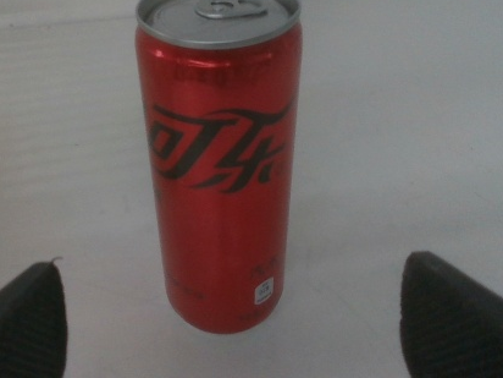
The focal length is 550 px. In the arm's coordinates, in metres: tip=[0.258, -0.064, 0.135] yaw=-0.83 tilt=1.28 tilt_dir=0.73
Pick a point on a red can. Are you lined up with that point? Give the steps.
Red can: at (219, 152)
Where the gripper would land if it went straight down: below the picture
Error right in the picture ≈ -0.002 m
Error up in the picture ≈ 0.072 m
Picture right, in the arm's axes = (cos(yaw), sin(yaw)) = (cos(-0.83), sin(-0.83)) = (0.675, -0.738)
Picture up, in the arm's axes = (-sin(yaw), cos(yaw)) = (0.738, 0.675)
Move = error right × picture right + error up × picture up = -0.002 × (0.675, -0.738) + 0.072 × (0.738, 0.675) = (0.052, 0.050) m
Goal = tip + move = (0.258, -0.064) + (0.052, 0.050) = (0.310, -0.014) m
Distance to move = √(0.052² + 0.050²) = 0.072 m
Lined up (within 0.02 m)? 0.072 ≥ 0.02, so no
